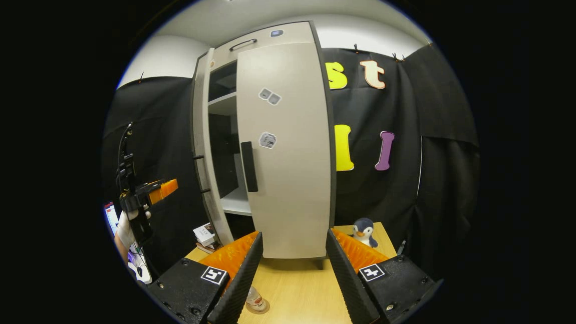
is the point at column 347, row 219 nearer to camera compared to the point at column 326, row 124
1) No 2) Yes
1) No
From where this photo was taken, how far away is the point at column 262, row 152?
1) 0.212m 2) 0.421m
2) 0.421m
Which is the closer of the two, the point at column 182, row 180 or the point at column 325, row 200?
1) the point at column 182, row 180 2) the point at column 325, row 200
2) the point at column 325, row 200
